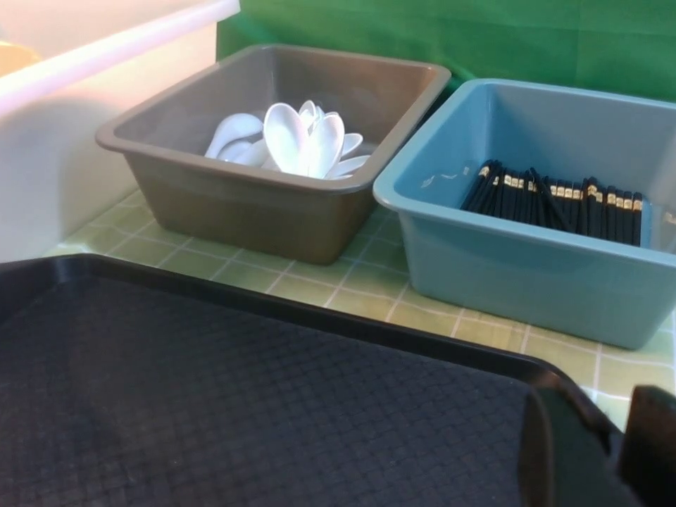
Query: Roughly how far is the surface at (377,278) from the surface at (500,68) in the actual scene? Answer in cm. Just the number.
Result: 26.3
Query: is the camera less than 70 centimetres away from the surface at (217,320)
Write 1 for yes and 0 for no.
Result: 1
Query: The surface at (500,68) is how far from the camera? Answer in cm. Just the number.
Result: 62.1
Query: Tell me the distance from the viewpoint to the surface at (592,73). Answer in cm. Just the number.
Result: 59.0
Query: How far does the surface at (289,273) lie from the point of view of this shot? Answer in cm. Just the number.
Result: 51.3
